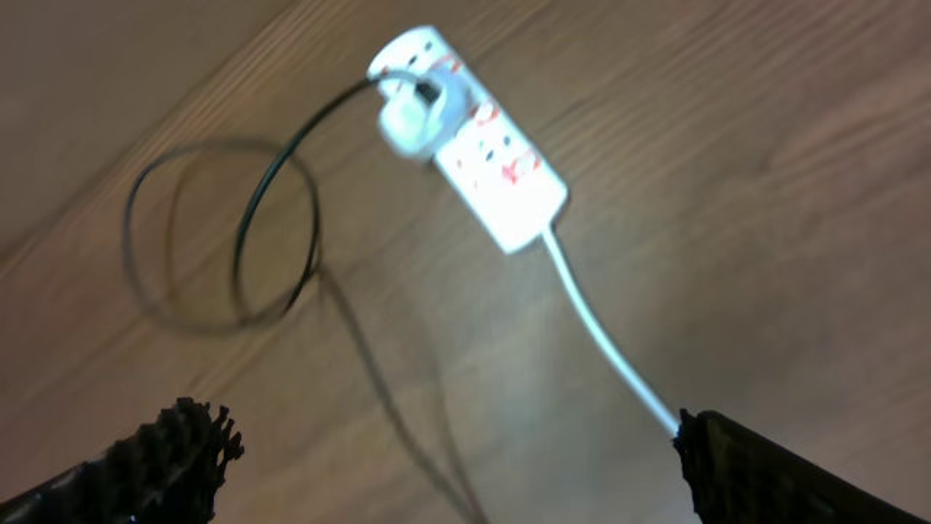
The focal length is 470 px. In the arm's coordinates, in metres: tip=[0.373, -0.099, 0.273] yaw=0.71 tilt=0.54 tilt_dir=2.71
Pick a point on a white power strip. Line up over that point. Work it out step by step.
White power strip: at (502, 176)
Spot straight below the gripper: (552, 325)
Error right in the picture ≈ -0.036 m
Error up in the picture ≈ 0.116 m
Picture right, in the arm's axes = (cos(yaw), sin(yaw)) = (cos(0.71), sin(0.71)) = (0.758, 0.652)
Picture up, in the arm's axes = (-sin(yaw), cos(yaw)) = (-0.652, 0.758)
Move = error right · picture right + error up · picture up = -0.036 · (0.758, 0.652) + 0.116 · (-0.652, 0.758) = (-0.103, 0.064) m
Target = tip + move = (0.373, -0.099) + (-0.103, 0.064) = (0.270, -0.035) m
Distance to move = √((-0.103)² + 0.064²) = 0.121 m
Lined up already (within 0.02 m)? 0.121 ≥ 0.02, so no
